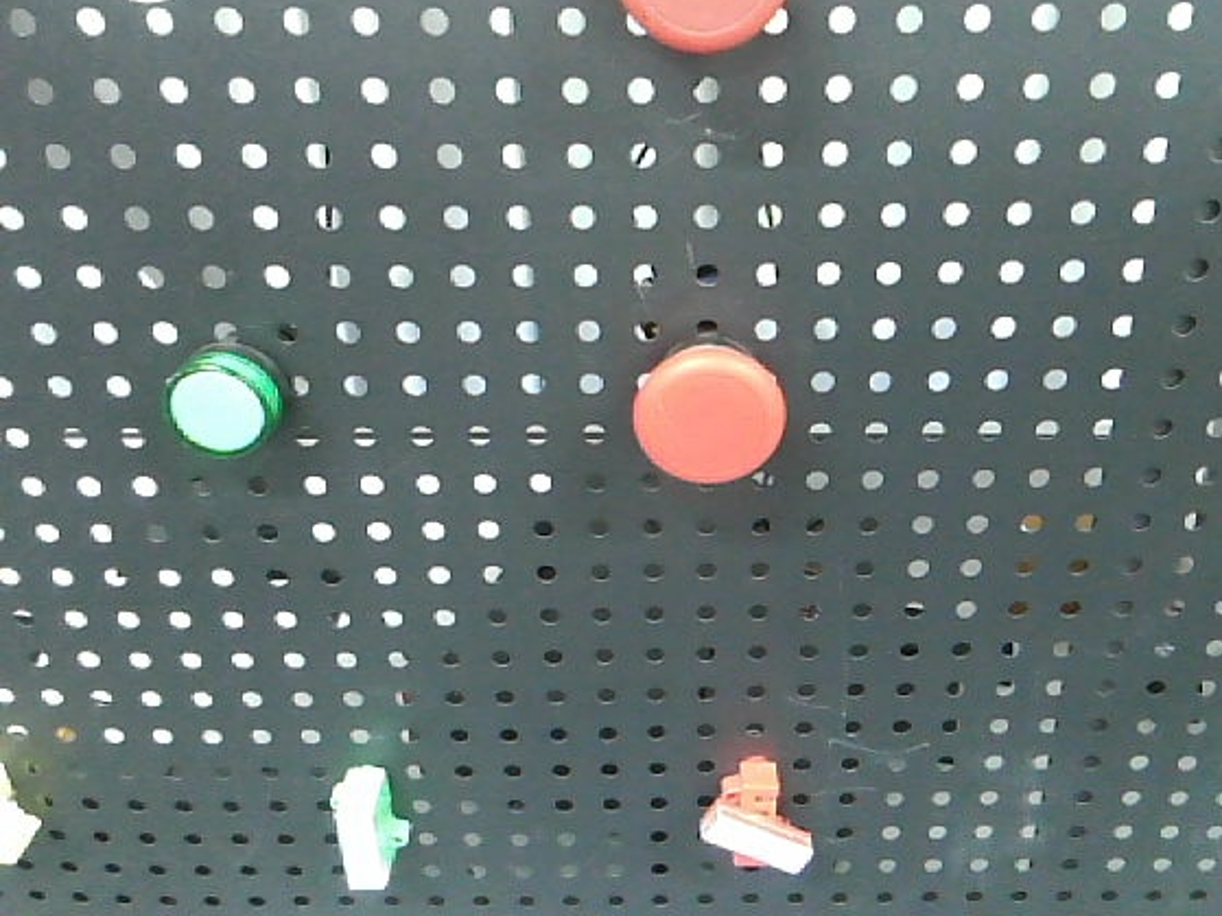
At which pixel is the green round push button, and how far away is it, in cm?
(221, 401), 28.0 cm
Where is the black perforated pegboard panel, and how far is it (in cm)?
(477, 431), 29.8 cm
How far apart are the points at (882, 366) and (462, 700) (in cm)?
17.1
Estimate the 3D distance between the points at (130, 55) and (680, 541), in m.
0.189
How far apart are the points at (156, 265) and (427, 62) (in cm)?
9.1
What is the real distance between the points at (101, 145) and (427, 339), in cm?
9.0
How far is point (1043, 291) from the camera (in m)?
0.282
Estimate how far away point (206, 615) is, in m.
0.326
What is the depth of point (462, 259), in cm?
27.5
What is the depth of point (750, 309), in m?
0.283
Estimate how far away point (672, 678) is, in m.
0.338
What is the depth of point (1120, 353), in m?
0.293
